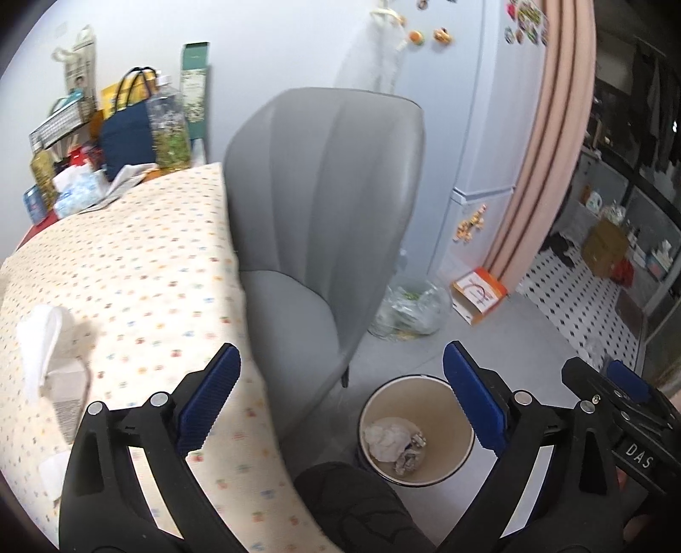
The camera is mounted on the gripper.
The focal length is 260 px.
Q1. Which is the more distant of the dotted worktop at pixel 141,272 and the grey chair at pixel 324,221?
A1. the grey chair

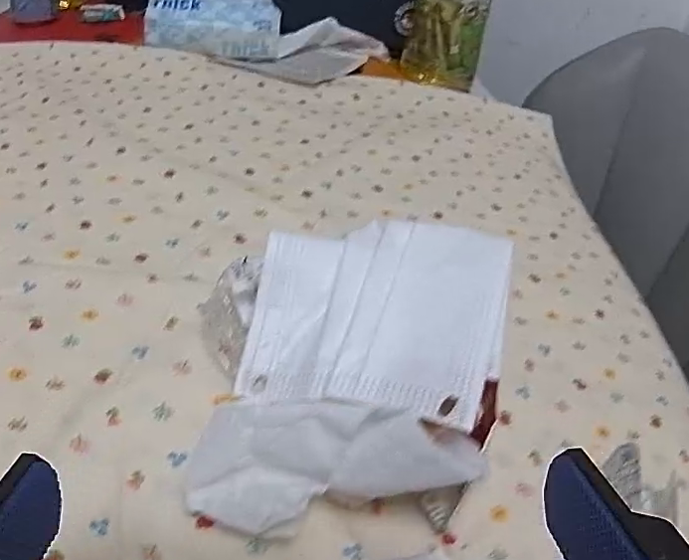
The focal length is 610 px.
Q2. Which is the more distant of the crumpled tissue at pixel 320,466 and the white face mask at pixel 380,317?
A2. the white face mask

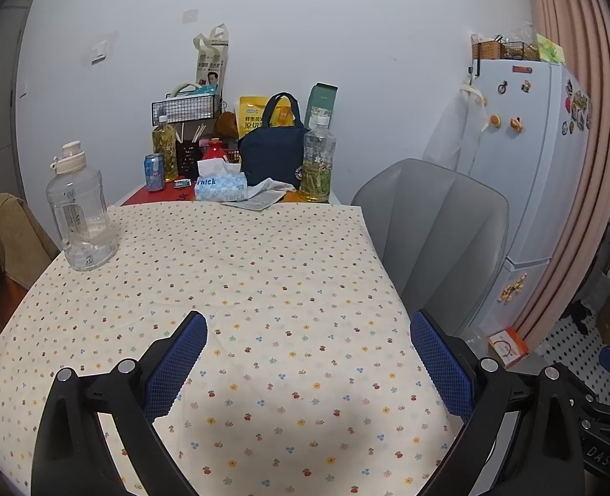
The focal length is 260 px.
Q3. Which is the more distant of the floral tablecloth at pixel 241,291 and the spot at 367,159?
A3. the spot at 367,159

